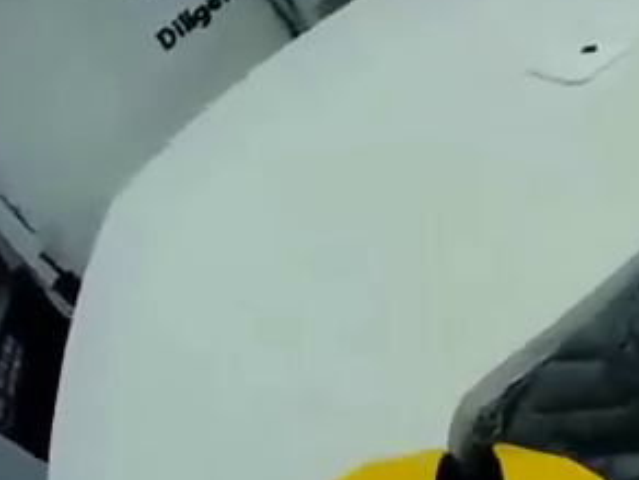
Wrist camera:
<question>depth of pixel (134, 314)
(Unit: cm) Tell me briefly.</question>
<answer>35.4 centimeters or so.</answer>
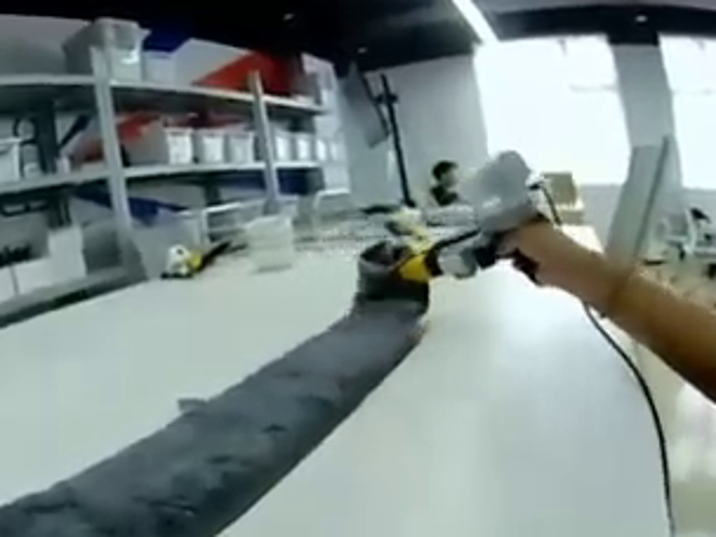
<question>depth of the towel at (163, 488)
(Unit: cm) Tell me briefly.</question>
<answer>22.5 centimeters or so.</answer>
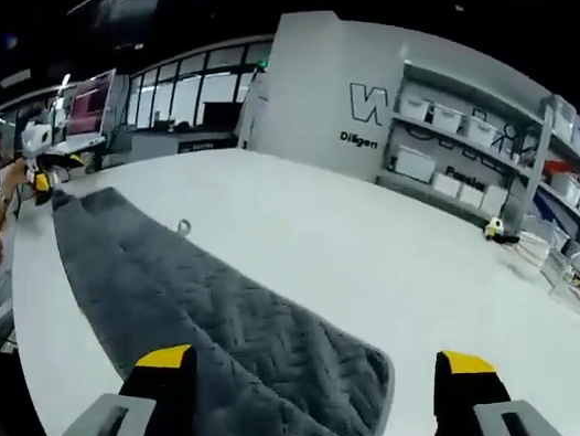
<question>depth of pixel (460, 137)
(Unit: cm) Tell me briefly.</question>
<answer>153.1 centimeters or so.</answer>
